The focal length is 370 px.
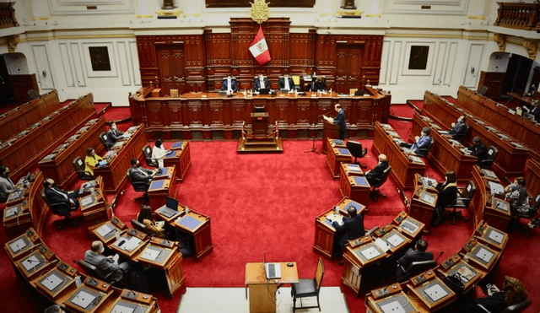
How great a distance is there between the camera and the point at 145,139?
11734mm

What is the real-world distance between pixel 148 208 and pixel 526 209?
7281 mm

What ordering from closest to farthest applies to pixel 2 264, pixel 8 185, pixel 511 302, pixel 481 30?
pixel 511 302 < pixel 2 264 < pixel 8 185 < pixel 481 30

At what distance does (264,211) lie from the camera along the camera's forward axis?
28.0ft

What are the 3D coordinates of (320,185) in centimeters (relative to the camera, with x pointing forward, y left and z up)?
(967, -131, -75)

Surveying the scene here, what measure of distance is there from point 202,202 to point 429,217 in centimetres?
506

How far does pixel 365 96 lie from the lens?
1239cm

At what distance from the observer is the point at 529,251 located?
23.0 ft

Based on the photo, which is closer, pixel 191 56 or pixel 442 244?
pixel 442 244

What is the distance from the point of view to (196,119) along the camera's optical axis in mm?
12398

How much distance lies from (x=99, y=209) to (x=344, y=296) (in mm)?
5059

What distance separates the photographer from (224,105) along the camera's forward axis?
12.2 metres

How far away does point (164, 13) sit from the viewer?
14.7 meters

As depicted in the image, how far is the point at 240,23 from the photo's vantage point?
47.8 ft

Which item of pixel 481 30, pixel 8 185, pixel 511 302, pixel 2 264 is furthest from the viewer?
pixel 481 30

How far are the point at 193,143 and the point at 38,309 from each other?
725cm

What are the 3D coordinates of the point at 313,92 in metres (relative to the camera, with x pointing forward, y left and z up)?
(13.21, -1.54, 2.28)

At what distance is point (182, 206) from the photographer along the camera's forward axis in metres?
7.54

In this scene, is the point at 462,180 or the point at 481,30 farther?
the point at 481,30

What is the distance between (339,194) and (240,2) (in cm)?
938

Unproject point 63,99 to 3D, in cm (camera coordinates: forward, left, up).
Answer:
(1569, 870, 238)

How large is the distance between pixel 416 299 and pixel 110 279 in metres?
4.65

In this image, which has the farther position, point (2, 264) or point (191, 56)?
point (191, 56)
